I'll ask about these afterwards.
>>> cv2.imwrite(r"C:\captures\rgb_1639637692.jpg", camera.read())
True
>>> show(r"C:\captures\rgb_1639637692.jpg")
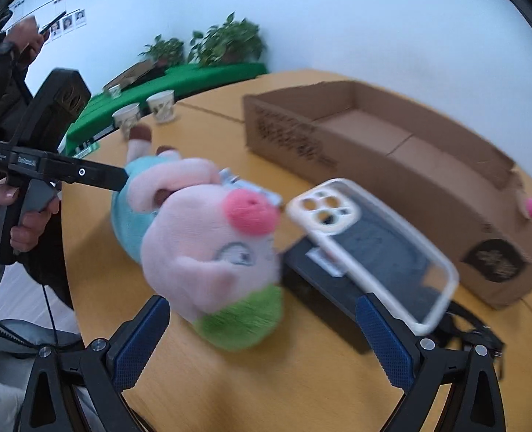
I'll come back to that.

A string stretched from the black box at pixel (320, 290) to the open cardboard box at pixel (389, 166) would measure 124mm.
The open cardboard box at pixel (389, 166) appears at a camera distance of 177mm.
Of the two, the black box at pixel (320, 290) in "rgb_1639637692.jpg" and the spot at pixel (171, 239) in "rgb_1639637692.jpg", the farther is the black box at pixel (320, 290) in "rgb_1639637692.jpg".
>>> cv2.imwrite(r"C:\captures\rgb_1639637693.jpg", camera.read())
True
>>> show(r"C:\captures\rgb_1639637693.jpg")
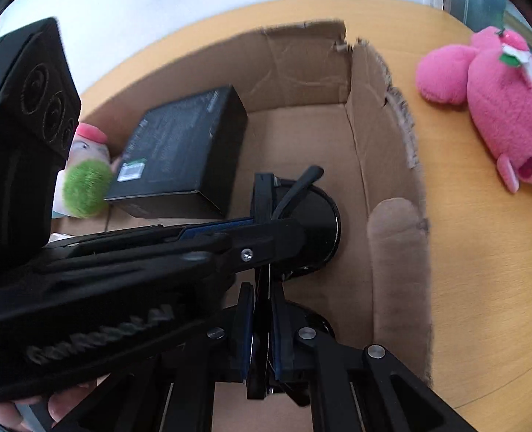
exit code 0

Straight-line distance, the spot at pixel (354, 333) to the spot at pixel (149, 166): 148mm.
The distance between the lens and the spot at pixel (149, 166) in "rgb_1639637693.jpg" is 119mm.
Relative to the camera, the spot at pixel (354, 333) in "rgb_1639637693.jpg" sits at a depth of 100mm.
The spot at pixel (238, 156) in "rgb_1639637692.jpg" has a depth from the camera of 335mm.
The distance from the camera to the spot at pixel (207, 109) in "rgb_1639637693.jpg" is 126mm.
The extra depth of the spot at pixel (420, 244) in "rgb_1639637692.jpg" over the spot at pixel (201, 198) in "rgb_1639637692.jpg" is 35mm.
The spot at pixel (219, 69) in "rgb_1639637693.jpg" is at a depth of 134mm.
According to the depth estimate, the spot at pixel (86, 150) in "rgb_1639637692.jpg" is 442mm from the camera.
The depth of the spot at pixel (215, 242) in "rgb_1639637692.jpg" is 115mm.
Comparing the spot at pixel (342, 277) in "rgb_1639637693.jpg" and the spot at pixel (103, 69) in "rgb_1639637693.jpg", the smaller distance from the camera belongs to the spot at pixel (342, 277) in "rgb_1639637693.jpg".
